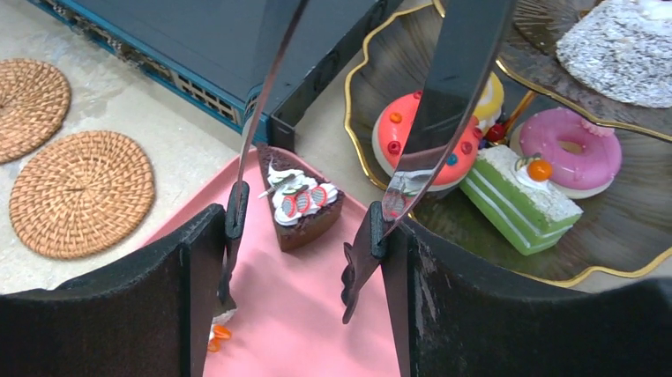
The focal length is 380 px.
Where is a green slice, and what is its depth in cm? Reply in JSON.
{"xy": [519, 201], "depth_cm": 22.5}
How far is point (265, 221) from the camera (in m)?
0.263
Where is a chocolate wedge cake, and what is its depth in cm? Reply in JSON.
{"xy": [299, 205], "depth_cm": 23.0}
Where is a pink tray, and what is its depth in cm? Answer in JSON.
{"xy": [303, 306], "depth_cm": 23.7}
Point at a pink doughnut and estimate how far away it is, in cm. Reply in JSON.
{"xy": [572, 148], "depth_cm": 25.8}
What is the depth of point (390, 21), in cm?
31.1
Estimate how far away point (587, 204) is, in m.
0.261
